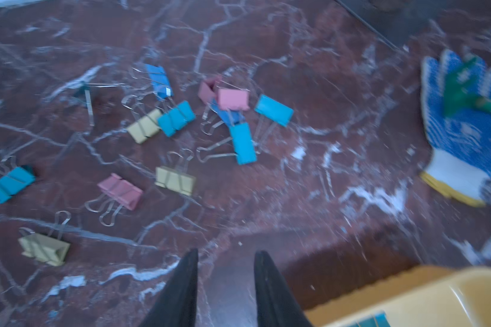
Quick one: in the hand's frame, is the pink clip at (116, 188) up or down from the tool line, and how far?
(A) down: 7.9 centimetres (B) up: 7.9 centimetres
A

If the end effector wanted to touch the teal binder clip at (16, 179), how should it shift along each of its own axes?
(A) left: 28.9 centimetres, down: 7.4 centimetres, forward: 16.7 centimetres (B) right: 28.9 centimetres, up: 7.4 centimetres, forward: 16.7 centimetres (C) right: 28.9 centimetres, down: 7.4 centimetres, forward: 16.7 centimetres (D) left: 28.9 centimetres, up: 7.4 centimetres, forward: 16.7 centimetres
A

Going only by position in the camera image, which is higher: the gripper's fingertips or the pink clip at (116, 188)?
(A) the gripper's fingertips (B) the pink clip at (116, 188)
B

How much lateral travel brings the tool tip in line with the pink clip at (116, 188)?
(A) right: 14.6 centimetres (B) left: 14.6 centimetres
B

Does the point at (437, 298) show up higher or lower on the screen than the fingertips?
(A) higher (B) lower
B

